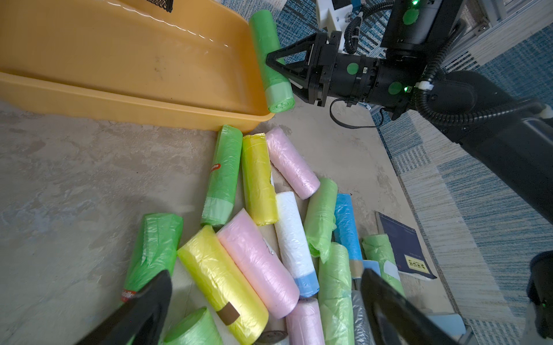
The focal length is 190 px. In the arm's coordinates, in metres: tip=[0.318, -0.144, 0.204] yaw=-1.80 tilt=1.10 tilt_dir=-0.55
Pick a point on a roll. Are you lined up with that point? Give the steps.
Roll: pixel (265, 40)
Spot straight below the gripper: (184, 284)
Error right in the picture ≈ 0.028 m
Error up in the picture ≈ 0.310 m
Picture right, in the arm's axes = (cos(yaw), sin(yaw)) = (cos(-1.80), sin(-1.80)) = (-0.227, -0.974)
Picture up, in the arm's axes = (-sin(yaw), cos(yaw)) = (0.974, -0.227)
Move = error right * picture right + error up * picture up = 0.028 * (-0.227, -0.974) + 0.310 * (0.974, -0.227) = (0.296, -0.098) m
Target = tip + move = (0.318, -0.144) + (0.296, -0.098) = (0.614, -0.242) m
Length of the move = sqrt(0.296^2 + (-0.098)^2) = 0.312 m
Lined up (within 0.02 m)? 0.312 >= 0.02, so no
